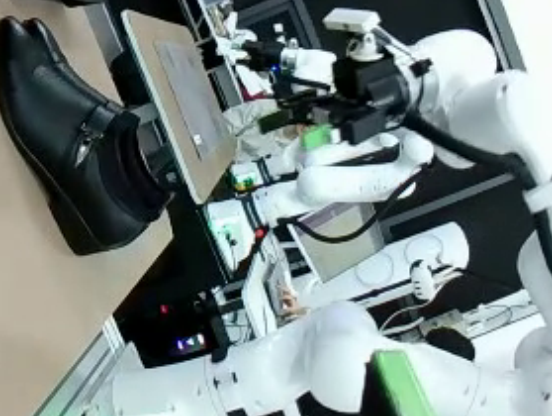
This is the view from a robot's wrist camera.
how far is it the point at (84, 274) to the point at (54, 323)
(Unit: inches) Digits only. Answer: 4.6
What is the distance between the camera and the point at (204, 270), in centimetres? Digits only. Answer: 204.6
